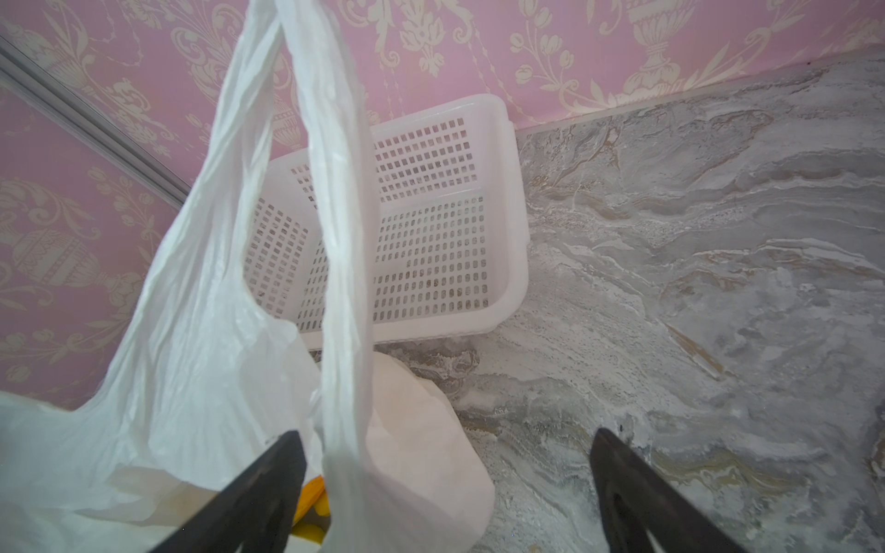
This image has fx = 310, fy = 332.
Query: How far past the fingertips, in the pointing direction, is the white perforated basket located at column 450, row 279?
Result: 26.0 cm
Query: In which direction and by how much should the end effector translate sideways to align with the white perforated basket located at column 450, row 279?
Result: right by 1.0 cm
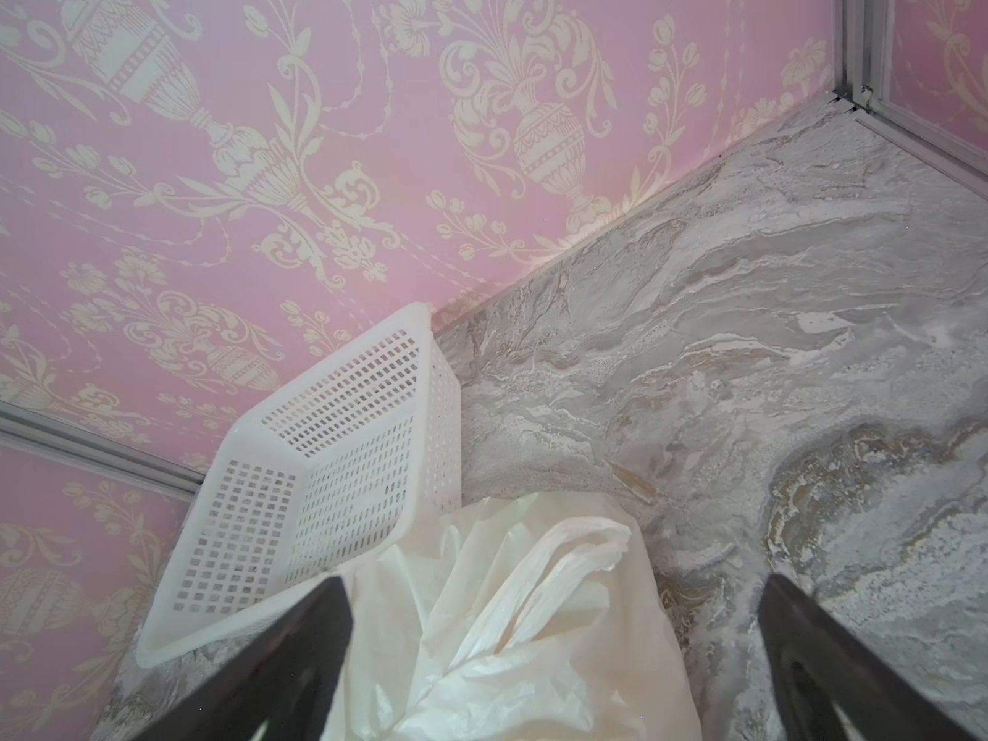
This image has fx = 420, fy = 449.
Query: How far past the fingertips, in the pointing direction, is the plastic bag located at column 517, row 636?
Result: 6.1 cm
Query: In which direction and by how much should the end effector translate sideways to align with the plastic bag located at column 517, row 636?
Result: left by 1.5 cm
